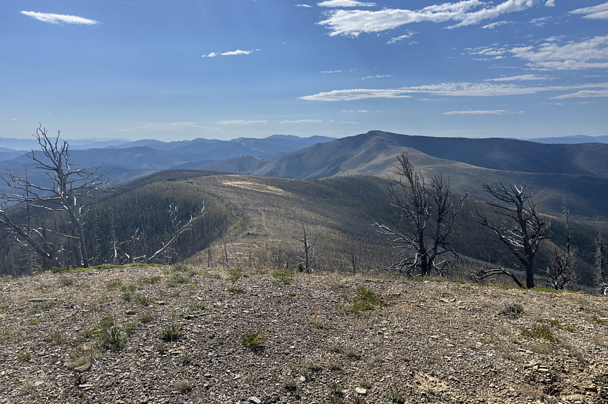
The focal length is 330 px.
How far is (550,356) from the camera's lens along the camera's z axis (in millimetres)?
9680

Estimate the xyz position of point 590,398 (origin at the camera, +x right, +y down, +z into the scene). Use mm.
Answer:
(6919, 4743, 7926)

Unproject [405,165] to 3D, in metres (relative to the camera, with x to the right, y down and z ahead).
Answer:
(7.89, -2.83, 25.50)

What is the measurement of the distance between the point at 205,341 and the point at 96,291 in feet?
25.4

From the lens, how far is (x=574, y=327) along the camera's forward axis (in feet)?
38.4

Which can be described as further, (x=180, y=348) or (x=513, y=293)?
(x=513, y=293)

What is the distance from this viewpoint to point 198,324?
38.5 ft

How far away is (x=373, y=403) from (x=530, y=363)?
16.3ft

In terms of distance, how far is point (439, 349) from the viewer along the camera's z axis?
1042cm

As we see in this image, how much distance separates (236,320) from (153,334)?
2797mm

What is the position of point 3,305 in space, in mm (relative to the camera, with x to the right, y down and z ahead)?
(-12105, 4194, 13242)

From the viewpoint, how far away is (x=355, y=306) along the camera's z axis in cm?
1377

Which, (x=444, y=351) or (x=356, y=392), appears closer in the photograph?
(x=356, y=392)

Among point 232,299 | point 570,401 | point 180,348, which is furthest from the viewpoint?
point 232,299

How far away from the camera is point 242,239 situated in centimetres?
7962

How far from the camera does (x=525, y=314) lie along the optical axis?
13023mm

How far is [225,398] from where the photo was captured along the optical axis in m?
8.28

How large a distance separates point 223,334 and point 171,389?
108 inches

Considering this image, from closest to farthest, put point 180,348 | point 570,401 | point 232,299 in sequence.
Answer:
1. point 570,401
2. point 180,348
3. point 232,299

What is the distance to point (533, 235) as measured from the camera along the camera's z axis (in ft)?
77.4

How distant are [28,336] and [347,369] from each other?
1040 cm

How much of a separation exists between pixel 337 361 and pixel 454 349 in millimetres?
3815

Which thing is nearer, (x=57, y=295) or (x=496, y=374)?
(x=496, y=374)
